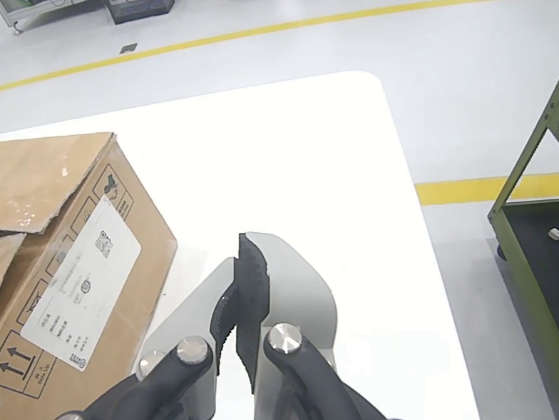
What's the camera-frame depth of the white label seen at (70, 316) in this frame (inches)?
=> 10.8 in
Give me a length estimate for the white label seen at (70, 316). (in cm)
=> 12.9 cm
